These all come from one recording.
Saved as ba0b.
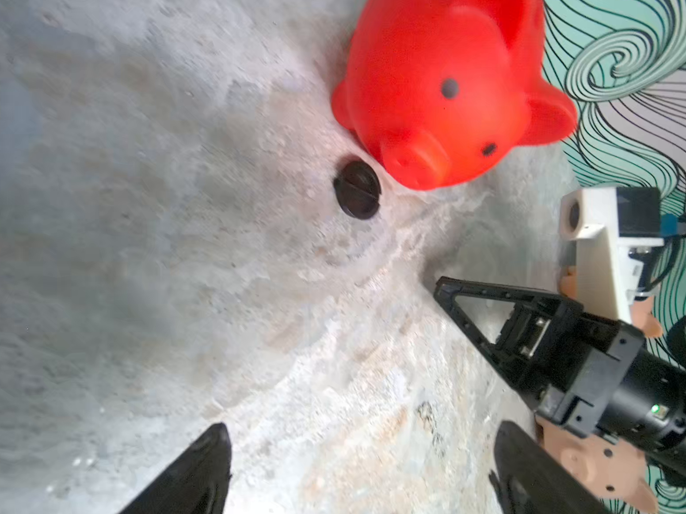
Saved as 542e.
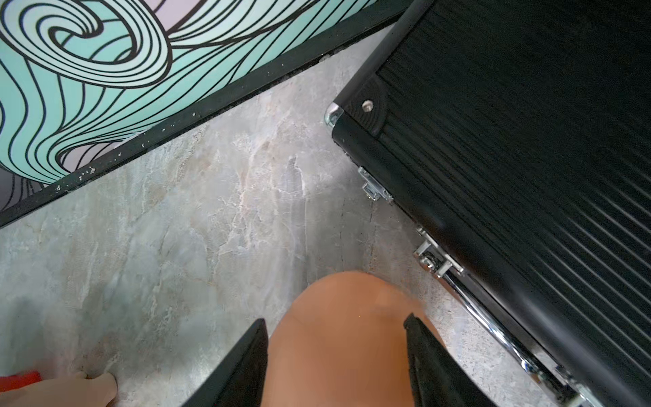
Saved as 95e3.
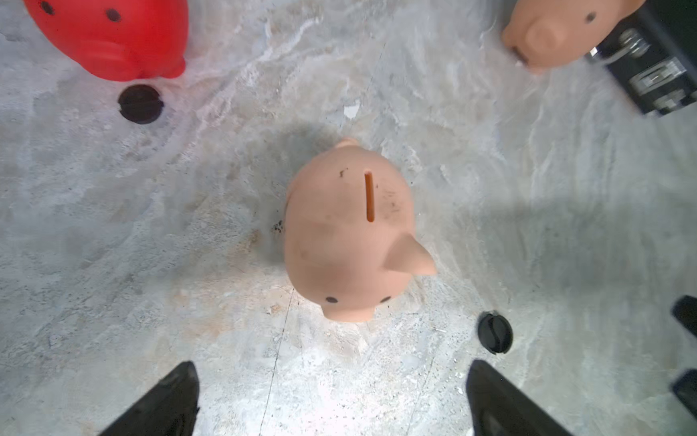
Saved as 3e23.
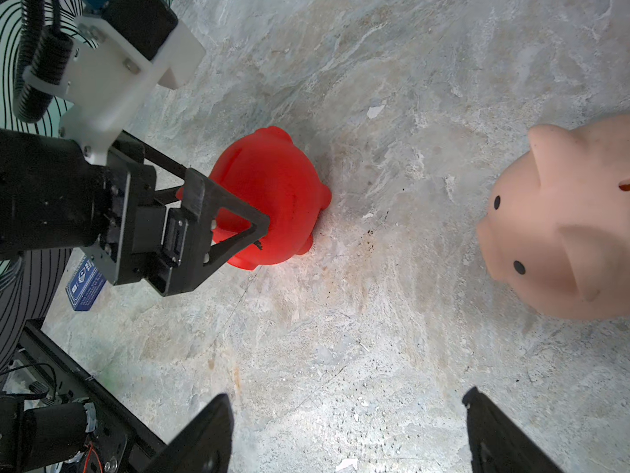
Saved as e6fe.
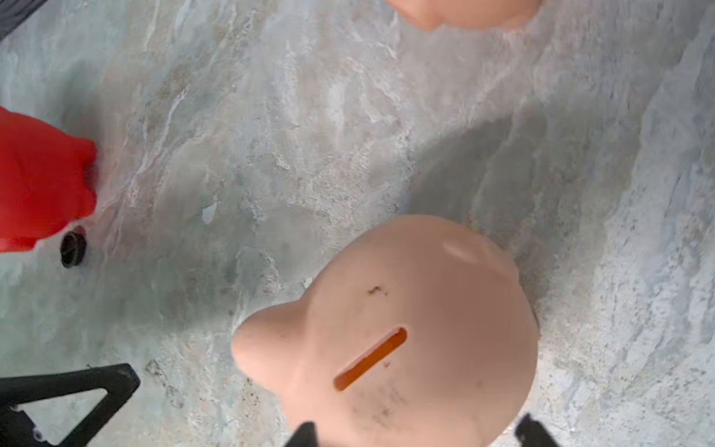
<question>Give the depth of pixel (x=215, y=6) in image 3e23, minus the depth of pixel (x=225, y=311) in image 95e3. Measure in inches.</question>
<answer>13.2 inches</answer>
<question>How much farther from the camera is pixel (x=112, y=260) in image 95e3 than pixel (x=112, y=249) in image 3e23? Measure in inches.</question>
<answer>1.4 inches</answer>
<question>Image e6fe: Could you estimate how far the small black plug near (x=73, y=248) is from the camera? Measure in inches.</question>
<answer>around 16.9 inches</answer>
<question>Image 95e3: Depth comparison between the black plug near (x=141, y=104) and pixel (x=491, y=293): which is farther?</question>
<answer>pixel (x=491, y=293)</answer>
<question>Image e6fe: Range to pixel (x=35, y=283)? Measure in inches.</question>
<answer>around 18.8 inches</answer>
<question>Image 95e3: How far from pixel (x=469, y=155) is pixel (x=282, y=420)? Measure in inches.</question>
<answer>around 12.5 inches</answer>
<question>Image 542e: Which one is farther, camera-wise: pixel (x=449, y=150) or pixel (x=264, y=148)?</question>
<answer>pixel (x=264, y=148)</answer>
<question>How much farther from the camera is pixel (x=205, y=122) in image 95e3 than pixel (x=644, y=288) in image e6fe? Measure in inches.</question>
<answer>3.1 inches</answer>
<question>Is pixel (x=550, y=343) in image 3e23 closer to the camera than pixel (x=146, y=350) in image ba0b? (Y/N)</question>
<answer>N</answer>
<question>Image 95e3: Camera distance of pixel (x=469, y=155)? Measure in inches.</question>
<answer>around 12.8 inches</answer>
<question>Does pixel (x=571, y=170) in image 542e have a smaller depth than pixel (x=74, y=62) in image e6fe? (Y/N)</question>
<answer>Y</answer>
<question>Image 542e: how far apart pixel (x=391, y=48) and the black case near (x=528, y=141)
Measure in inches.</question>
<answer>around 3.3 inches</answer>
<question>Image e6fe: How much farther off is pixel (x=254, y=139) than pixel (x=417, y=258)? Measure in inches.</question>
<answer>around 7.3 inches</answer>
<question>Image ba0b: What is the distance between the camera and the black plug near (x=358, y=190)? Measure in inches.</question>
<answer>around 7.5 inches</answer>
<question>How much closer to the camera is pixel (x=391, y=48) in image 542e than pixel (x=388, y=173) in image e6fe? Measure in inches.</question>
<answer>4.9 inches</answer>
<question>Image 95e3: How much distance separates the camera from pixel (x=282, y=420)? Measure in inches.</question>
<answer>around 8.8 inches</answer>
